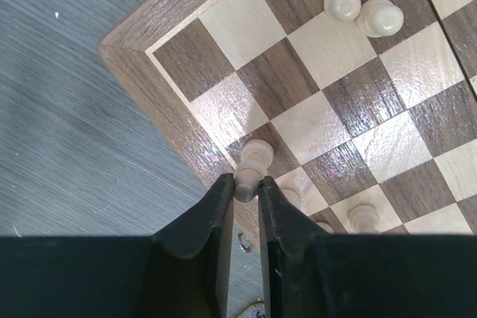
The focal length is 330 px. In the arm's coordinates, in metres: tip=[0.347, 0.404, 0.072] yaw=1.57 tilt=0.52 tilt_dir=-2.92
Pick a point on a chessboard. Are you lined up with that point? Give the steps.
Chessboard: pixel (415, 122)
Spot straight below the gripper: (249, 163)
Error right in the image: about 0.081 m
Error up in the image: about 0.021 m
Image right, in the arm's axes = (cos(yaw), sin(yaw)) = (cos(1.57), sin(1.57)) = (0.001, 1.000)
Image up, in the arm's axes = (-sin(yaw), cos(yaw)) = (-1.000, 0.001)
Move = error right * image right + error up * image up = 0.081 * (0.001, 1.000) + 0.021 * (-1.000, 0.001) = (-0.021, 0.081) m
New position = tip + move = (0.347, 0.404) + (-0.021, 0.081) = (0.326, 0.485) m
Length of the move = sqrt((-0.021)^2 + 0.081^2) = 0.084 m
Lined up (within 0.02 m)? 0.084 >= 0.02, so no
